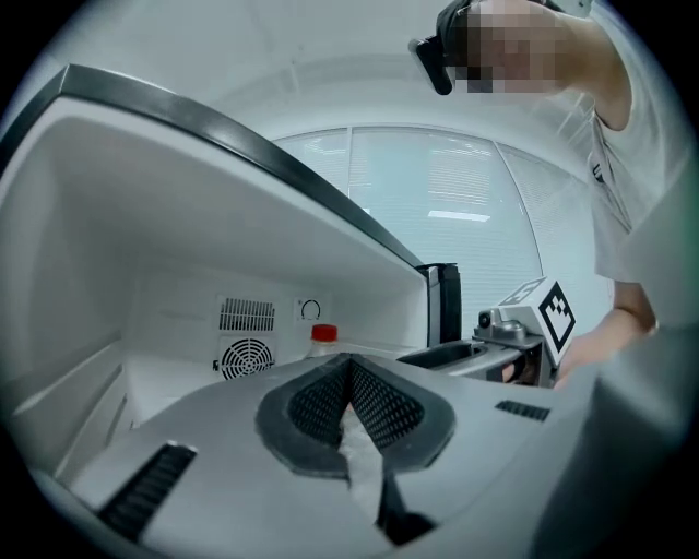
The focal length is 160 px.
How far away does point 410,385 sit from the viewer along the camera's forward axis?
65 millimetres

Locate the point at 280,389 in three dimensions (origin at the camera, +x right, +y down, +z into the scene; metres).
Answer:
(-0.031, 0.050, 0.063)

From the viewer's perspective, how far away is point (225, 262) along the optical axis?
0.568ft

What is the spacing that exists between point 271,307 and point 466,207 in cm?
96.0

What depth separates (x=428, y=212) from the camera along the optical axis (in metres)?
0.731

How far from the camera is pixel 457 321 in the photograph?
0.231 metres

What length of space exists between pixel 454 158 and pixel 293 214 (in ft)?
4.005

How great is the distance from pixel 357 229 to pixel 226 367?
10.34 inches

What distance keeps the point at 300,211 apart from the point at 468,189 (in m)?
1.049

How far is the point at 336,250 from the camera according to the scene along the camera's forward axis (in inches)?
5.46

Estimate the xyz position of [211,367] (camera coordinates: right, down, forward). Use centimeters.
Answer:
(-19.7, 12.9, 17.7)

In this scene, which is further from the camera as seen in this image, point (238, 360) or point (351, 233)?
point (238, 360)

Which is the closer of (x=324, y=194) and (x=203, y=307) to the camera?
(x=324, y=194)

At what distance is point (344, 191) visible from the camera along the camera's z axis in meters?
0.808

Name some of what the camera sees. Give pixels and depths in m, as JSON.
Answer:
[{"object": "round fan grille", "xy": [246, 357], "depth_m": 0.217}]

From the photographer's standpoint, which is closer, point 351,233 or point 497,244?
point 351,233

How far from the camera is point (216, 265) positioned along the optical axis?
186 mm

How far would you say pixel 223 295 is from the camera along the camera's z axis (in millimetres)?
204
